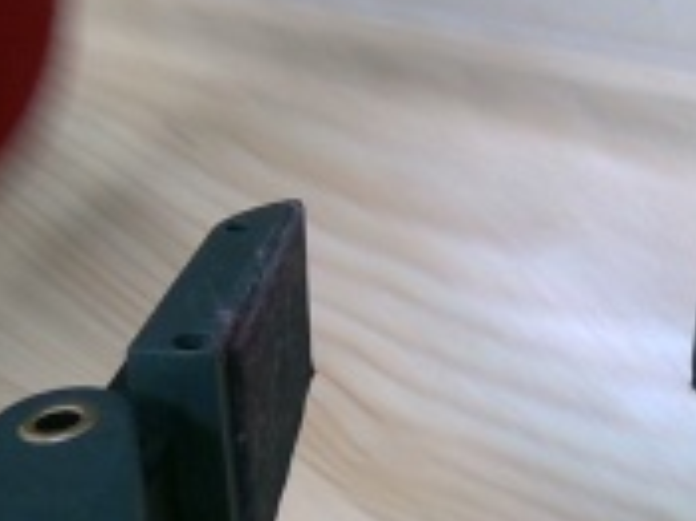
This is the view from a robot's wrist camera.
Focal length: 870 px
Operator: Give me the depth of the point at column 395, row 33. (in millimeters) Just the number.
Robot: 280
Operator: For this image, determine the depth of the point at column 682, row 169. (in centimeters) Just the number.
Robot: 21.1
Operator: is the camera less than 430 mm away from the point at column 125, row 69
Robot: Yes
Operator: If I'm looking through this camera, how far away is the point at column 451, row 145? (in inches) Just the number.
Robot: 9.6
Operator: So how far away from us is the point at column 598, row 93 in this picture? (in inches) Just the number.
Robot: 9.2
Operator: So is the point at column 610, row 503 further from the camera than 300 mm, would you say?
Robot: No
